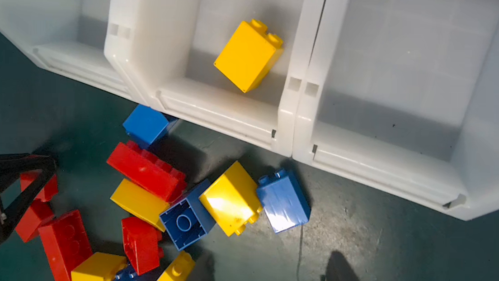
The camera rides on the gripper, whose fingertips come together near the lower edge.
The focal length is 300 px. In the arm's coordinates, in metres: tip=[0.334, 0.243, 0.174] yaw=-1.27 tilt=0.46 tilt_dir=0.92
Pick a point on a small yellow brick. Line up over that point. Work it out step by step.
Small yellow brick: at (245, 60)
Where the gripper would land: (307, 160)
Gap right in the image ≈ -0.046 m
Gap up in the image ≈ 0.065 m
Image right, in the arm's axes = (cos(yaw), sin(yaw)) = (cos(-1.27), sin(-1.27)) = (0.296, -0.955)
Image up, in the arm's axes = (-sin(yaw), cos(yaw)) = (0.955, 0.296)
Move = gap right · image right + gap up · image up = -0.046 · (0.296, -0.955) + 0.065 · (0.955, 0.296) = (0.048, 0.063) m
New position = tip + move = (0.334, 0.243) + (0.048, 0.063) = (0.382, 0.306) m
Length of the move = √(0.048² + 0.063²) = 0.079 m
Lined up before the move (within 0.02 m)? 0.079 ≥ 0.02, so no
